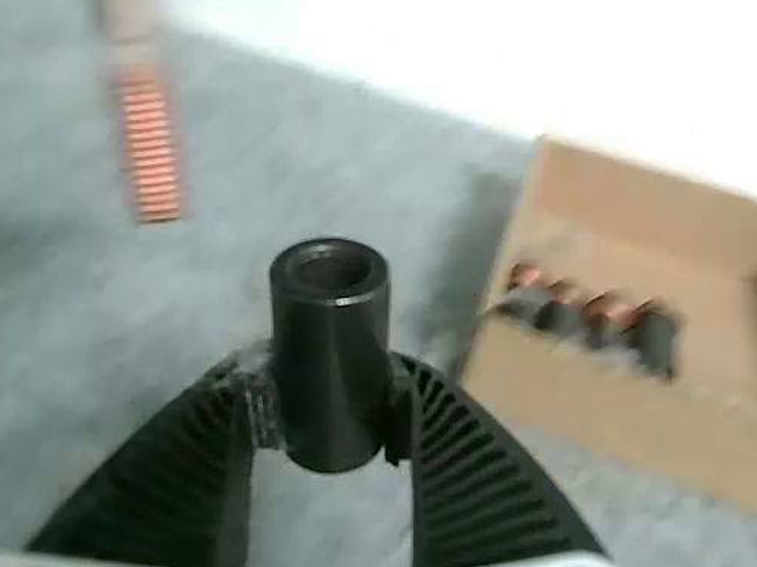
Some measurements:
Edge to edge, how wide is the black sleeve? Use centimetres. Digits only.
2.0
Of the black sleeve and the box, which sits deeper in the scene?
box
How far from the black sleeve seen at (330, 339) is the box seen at (623, 406)? Use centimetres. Digits only.
16.7
Roughly how long would you say the black sleeve is? Use centimetres. Digits only.
4.0
